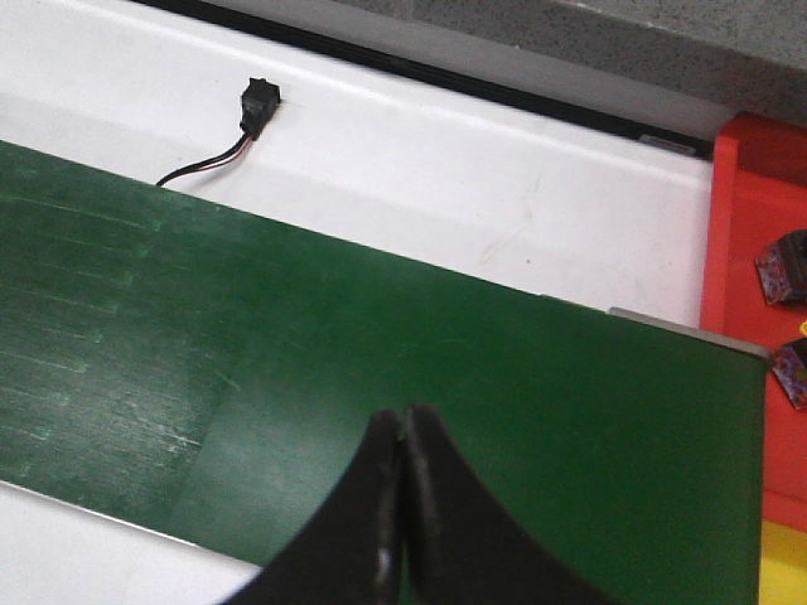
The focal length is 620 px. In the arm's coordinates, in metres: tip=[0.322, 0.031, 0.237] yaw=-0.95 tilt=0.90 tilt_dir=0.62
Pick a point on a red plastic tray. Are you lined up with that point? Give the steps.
Red plastic tray: pixel (760, 154)
Spot straight below the gripper: (412, 563)
Offset right in the picture ≈ 0.231 m
Offset up in the picture ≈ 0.243 m
Picture right, in the arm's axes = (cos(yaw), sin(yaw)) = (cos(-0.95), sin(-0.95)) = (0.582, -0.813)
Picture up, in the arm's axes = (-sin(yaw), cos(yaw)) = (0.813, 0.582)
Move = offset right × picture right + offset up × picture up = 0.231 × (0.582, -0.813) + 0.243 × (0.813, 0.582) = (0.332, -0.046) m
New position = tip + move = (0.322, 0.031) + (0.332, -0.046) = (0.654, -0.015) m
Distance to move = √(0.332² + (-0.046)²) = 0.335 m
Lined up (within 0.02 m)? 0.335 ≥ 0.02, so no
